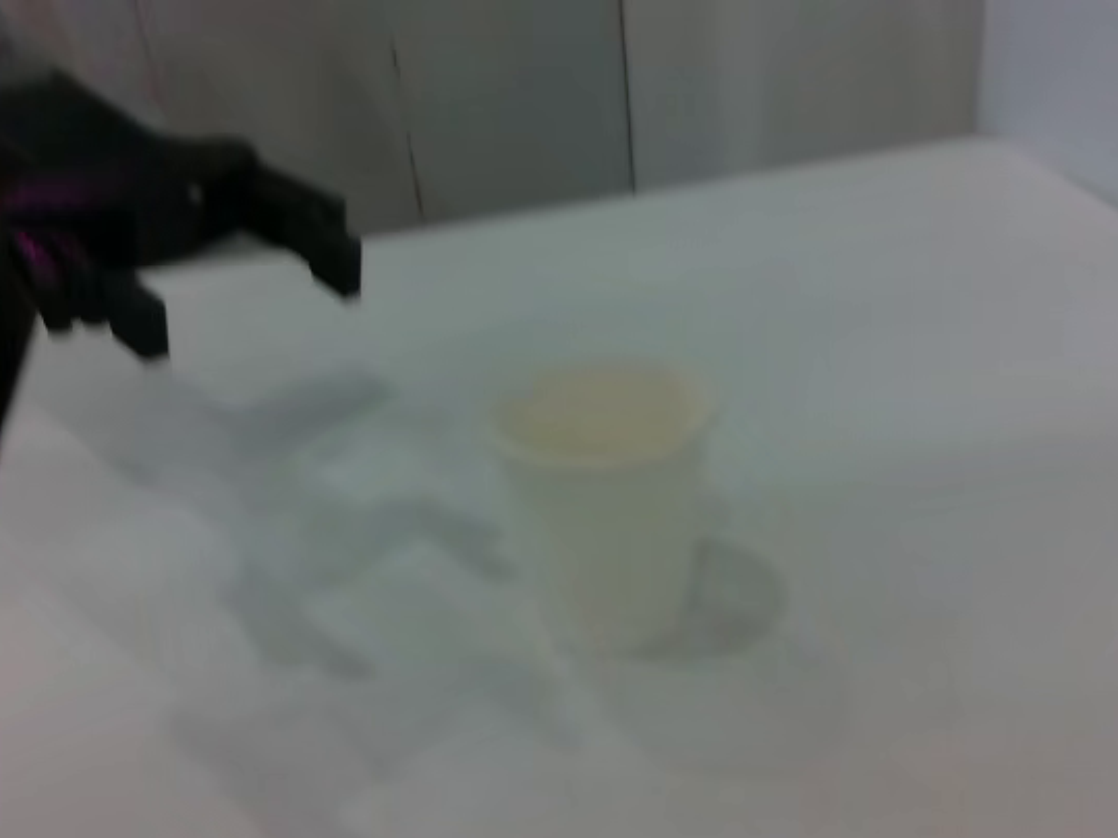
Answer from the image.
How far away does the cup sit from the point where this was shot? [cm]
39.0 centimetres from the camera.
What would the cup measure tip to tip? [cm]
About 10.0 centimetres, I think.
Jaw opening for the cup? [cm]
Approximately 6.3 centimetres.
